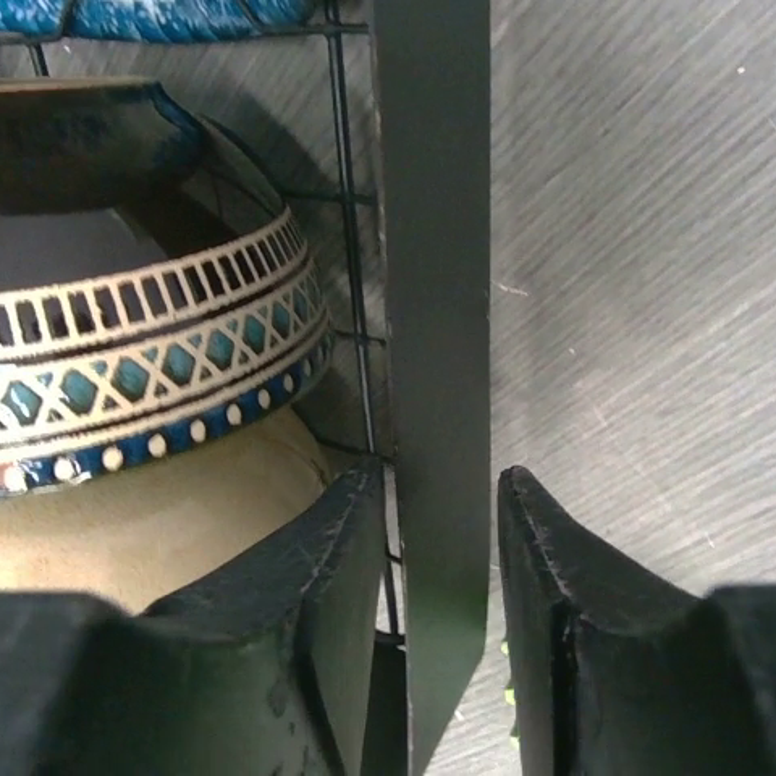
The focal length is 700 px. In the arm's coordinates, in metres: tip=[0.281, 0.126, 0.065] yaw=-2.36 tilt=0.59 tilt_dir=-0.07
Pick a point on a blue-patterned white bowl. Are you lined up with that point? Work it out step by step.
Blue-patterned white bowl: at (50, 306)
Going straight down, the gripper lands at: (451, 468)
Error right in the image ≈ -0.046 m
Error up in the image ≈ 0.046 m
Image right, in the arm's axes = (cos(yaw), sin(yaw)) = (cos(-2.36), sin(-2.36)) = (-0.710, -0.704)
Image up, in the arm's axes = (-sin(yaw), cos(yaw)) = (0.704, -0.710)
Move = error right × image right + error up × image up = -0.046 × (-0.710, -0.704) + 0.046 × (0.704, -0.710) = (0.065, 0.000) m
Target = tip + move = (0.281, 0.126) + (0.065, 0.000) = (0.346, 0.126) m
Length of the move = √(0.065² + 0.000²) = 0.065 m
Lined up (within 0.02 m)? 0.065 ≥ 0.02, so no
